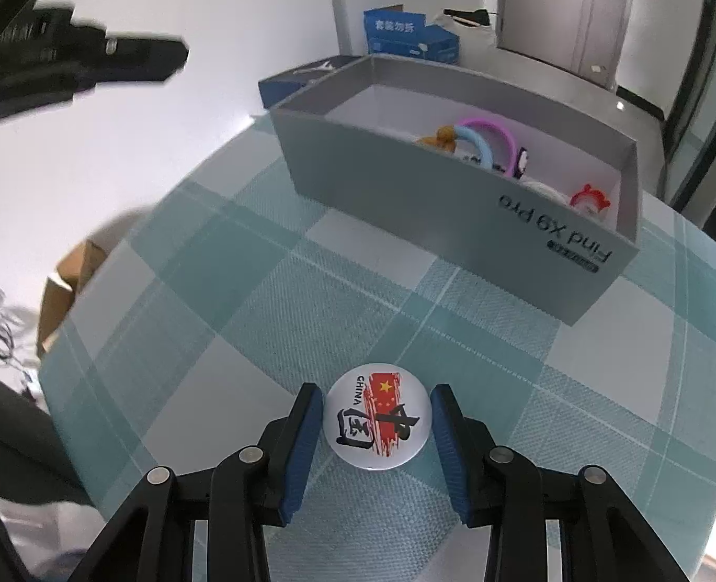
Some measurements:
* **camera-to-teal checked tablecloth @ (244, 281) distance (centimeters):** 16.8
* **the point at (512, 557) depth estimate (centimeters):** 3.9
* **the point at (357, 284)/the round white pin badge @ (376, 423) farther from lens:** point at (357, 284)
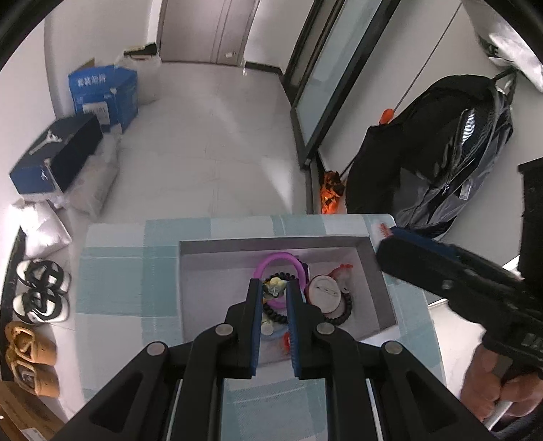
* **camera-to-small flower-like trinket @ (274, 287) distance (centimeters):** 12.3
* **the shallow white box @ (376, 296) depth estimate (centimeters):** 19.1
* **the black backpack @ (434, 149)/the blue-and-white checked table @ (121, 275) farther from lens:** black backpack
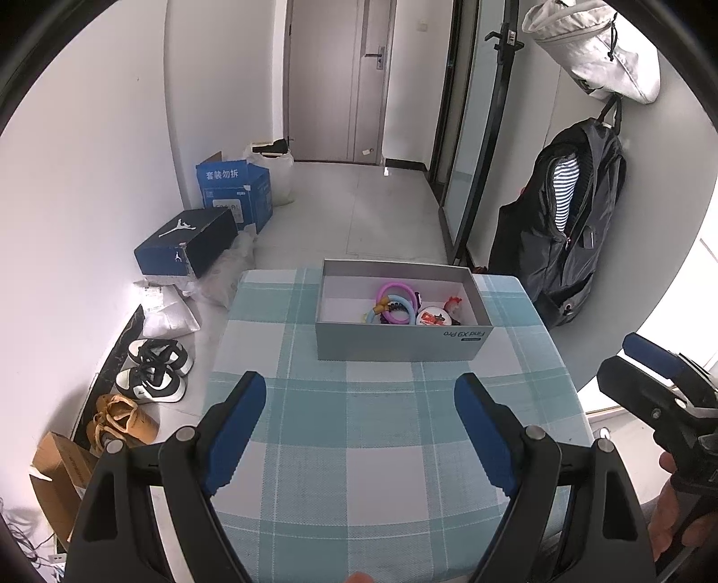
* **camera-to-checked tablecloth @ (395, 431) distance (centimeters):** 24.2
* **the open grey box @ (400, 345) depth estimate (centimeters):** 27.5
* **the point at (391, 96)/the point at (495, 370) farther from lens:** point at (391, 96)
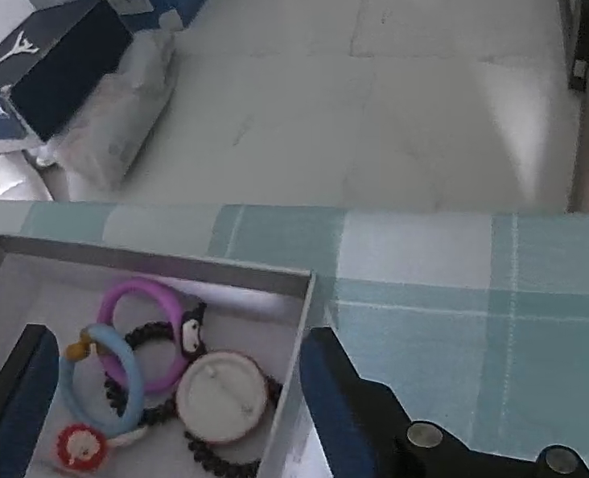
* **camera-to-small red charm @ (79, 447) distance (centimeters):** 18.8
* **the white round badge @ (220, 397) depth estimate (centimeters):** 20.4
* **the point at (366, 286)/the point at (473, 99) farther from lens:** point at (473, 99)
